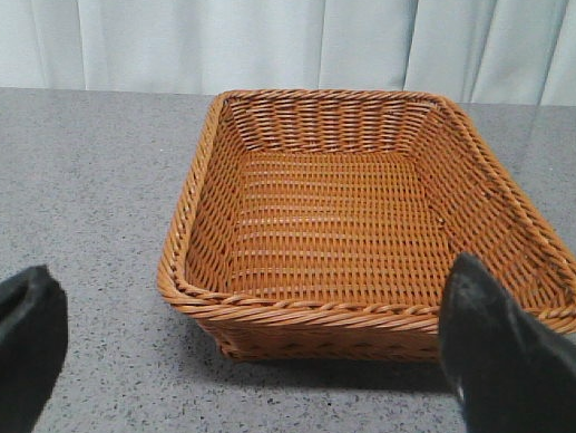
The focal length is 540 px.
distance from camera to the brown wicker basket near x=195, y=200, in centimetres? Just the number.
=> 37.0
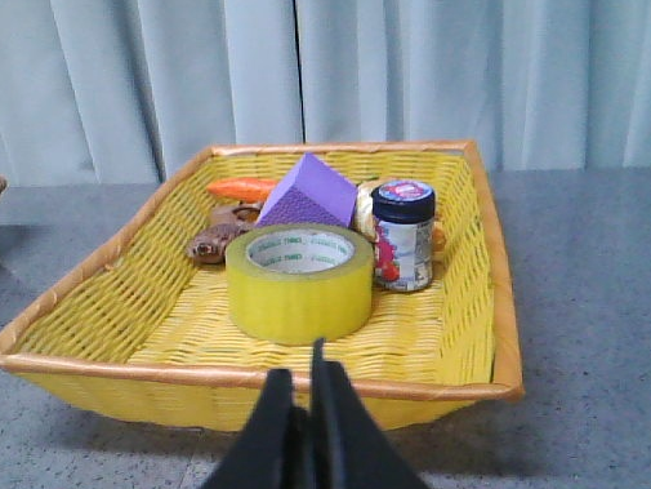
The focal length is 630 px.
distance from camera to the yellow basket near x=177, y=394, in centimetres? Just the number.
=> 34.0
